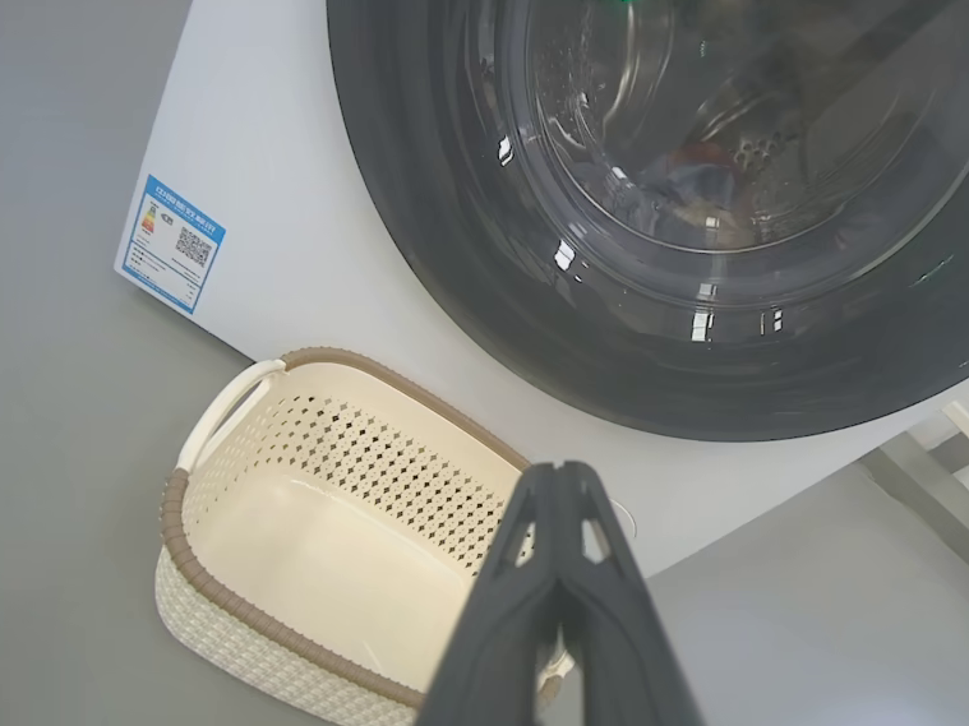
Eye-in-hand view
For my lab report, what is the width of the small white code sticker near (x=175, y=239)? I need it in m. 0.074 m
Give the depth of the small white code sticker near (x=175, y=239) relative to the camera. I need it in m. 0.491 m
